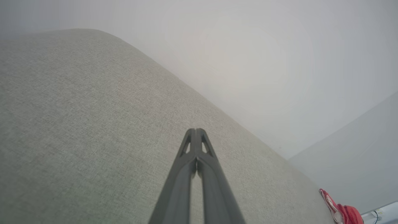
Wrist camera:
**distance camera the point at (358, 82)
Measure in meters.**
Approximately 0.545 m.

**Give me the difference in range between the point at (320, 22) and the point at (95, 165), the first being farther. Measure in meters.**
Approximately 0.283 m.

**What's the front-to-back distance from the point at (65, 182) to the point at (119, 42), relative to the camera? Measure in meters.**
Approximately 0.240 m.

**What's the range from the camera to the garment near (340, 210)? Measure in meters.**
Approximately 0.428 m.

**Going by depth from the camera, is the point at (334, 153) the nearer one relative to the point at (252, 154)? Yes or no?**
No.

